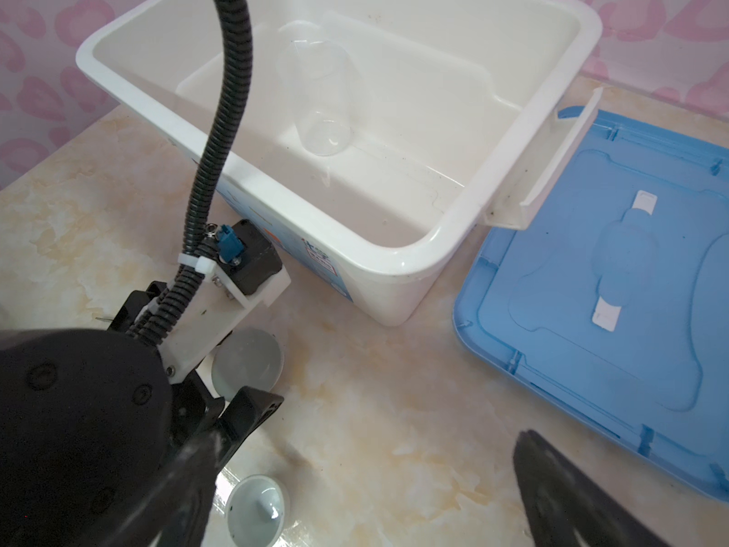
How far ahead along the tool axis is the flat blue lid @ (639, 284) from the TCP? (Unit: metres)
0.191 m.
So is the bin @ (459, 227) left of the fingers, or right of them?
Right.
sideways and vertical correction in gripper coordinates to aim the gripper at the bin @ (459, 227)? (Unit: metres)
Right by 0.045 m and up by 0.042 m.
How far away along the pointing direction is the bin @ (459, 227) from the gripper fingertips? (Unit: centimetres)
7.2 cm.
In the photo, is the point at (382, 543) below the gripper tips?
Yes.
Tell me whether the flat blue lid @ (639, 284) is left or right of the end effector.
Right.
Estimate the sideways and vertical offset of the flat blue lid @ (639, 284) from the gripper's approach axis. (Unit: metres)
Right by 0.264 m and down by 0.051 m.
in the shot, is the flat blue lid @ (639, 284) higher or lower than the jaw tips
Higher.
